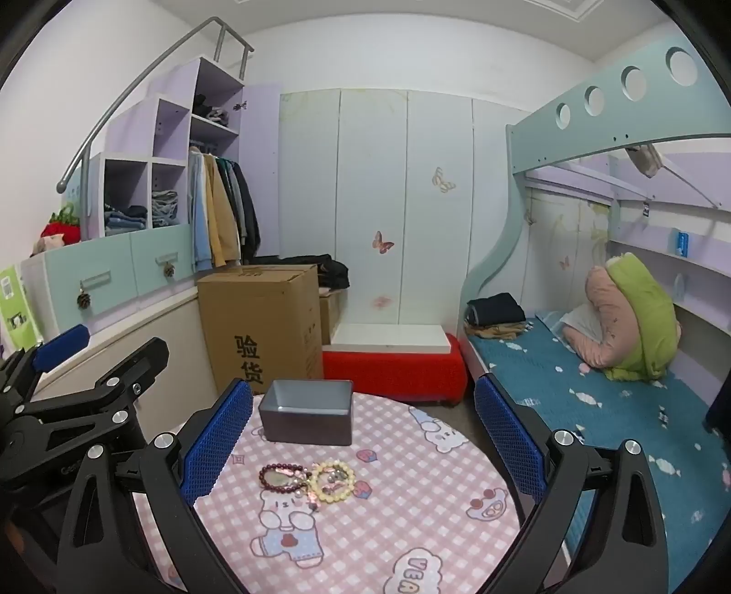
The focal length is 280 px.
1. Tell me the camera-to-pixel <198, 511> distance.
25.5 cm
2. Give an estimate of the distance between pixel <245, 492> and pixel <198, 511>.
7.8 cm
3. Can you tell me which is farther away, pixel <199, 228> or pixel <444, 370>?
pixel <444, 370>
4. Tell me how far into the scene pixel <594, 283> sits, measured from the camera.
113.8 cm
